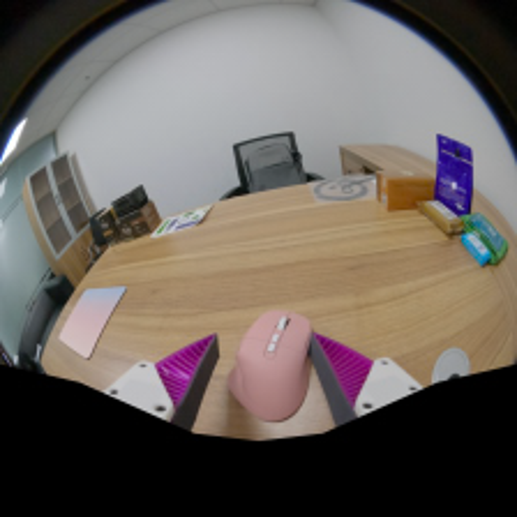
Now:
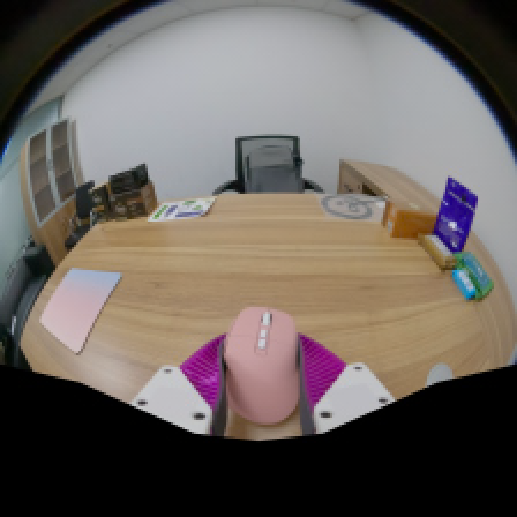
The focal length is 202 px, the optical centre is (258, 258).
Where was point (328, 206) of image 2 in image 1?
[321, 192]
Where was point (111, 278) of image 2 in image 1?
[117, 292]
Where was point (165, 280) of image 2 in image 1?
[160, 287]
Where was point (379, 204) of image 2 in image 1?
[374, 180]
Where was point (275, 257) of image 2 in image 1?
[260, 250]
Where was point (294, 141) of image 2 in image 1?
[290, 137]
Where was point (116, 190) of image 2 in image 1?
[120, 213]
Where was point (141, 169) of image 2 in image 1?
[139, 190]
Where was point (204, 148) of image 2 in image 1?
[206, 161]
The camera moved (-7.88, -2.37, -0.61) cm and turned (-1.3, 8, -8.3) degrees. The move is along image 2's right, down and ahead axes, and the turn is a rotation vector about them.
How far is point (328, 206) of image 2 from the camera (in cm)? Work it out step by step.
In image 1: (321, 192)
Lens distortion: small
With the camera's turn undone = (321, 192) rotated by (1.3, -8, 8.3) degrees = (300, 197)
Disparity in x = 300 - 328 = -28 px
Pixels from centre = 300 - 258 = 42 px
Depth = (focal length * move right - pixels from centre * move ahead) / disparity = (202 * (-7.88) - 42 * (-0.61)) / (-28) = (-1591.76 - (-25.62)) / (-28) = -1566.14 / (-28) = 55.9 cm
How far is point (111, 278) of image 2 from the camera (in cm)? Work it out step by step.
In image 1: (117, 292)
Lens distortion: too large to triangulate
Estimated depth: about 34.7 cm
